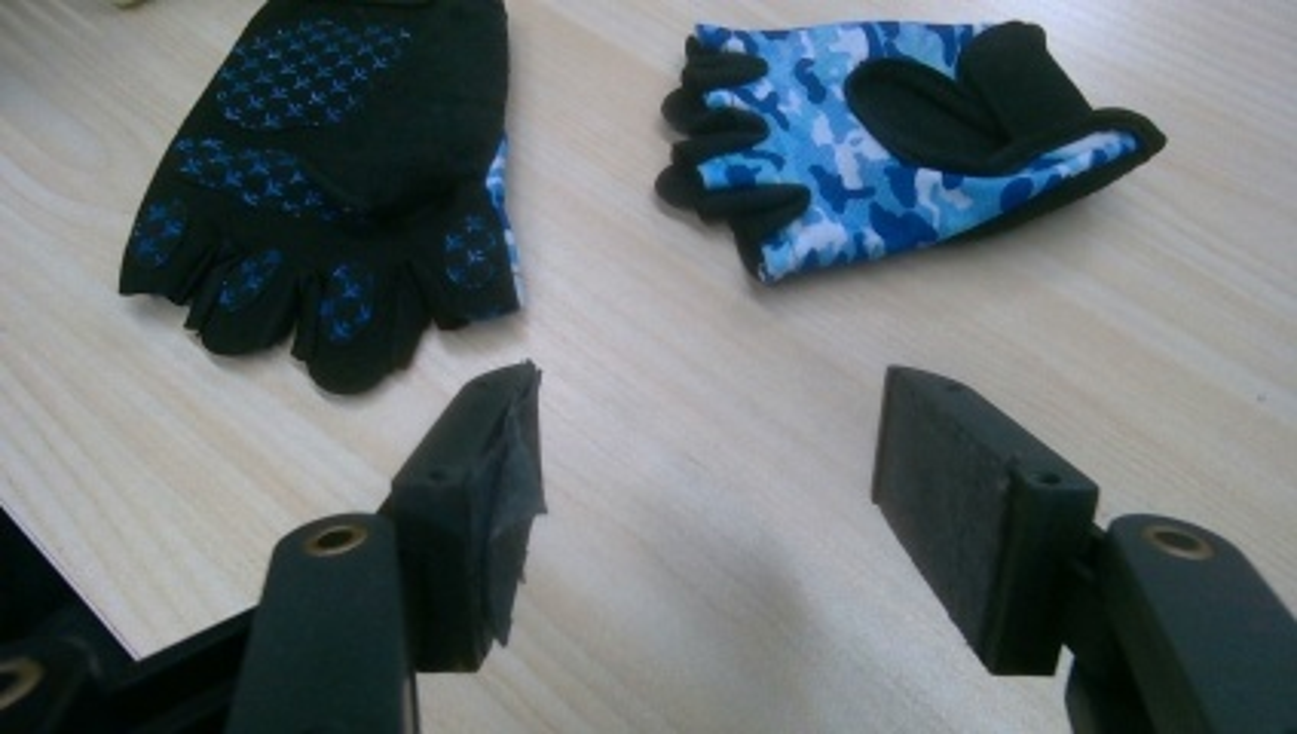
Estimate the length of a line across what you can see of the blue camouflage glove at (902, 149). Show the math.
Physical size ~ 12.1 cm
Edges: (673, 154), (1160, 144)
Size in the image = sqrt((1160 - 673)**2 + (154 - 144)**2) = 487 px
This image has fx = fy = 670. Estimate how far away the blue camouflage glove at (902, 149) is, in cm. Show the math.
Depth = focal length * physical size / size in the image = 670 * 12.1 / 487 = 16.6 cm
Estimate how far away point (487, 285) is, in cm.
15.2
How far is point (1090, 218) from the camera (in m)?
0.185
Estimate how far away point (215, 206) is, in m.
0.159
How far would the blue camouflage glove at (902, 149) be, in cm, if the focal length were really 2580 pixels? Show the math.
Depth = focal length * physical size / size in the image = 2580 * 12.1 / 487 = 64.1 cm
